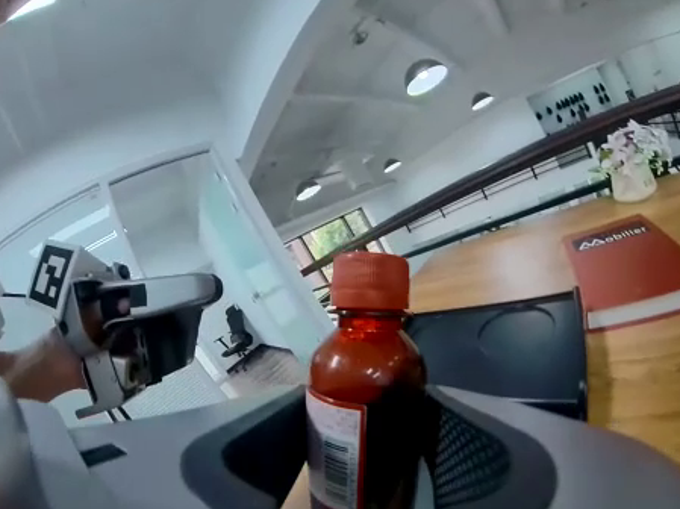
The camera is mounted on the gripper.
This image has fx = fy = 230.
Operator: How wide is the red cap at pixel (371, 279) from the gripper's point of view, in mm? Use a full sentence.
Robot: The estimated width of the red cap at pixel (371, 279) is 30 millimetres.
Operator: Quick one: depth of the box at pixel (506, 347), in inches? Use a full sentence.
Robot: In camera coordinates, the box at pixel (506, 347) has a depth of 8.2 inches.
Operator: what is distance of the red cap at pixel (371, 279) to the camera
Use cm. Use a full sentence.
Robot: The distance from the camera to the red cap at pixel (371, 279) is 8.4 centimetres.
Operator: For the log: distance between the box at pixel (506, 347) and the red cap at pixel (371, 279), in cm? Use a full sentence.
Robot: As the crow flies, the box at pixel (506, 347) to the red cap at pixel (371, 279) is 19.8 centimetres.
